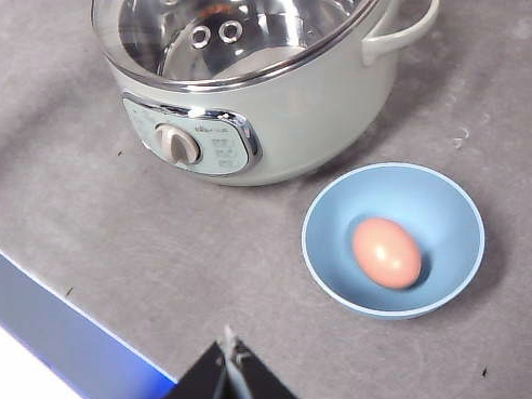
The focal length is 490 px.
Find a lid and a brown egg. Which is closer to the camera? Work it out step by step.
Lid: pixel (231, 39), depth ≈ 49.8 cm
Brown egg: pixel (387, 251), depth ≈ 35.7 cm
Compare the depths: 35.7 < 49.8
Closer: brown egg
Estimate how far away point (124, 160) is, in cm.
50.6
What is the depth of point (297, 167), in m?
0.406
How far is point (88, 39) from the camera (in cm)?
61.2
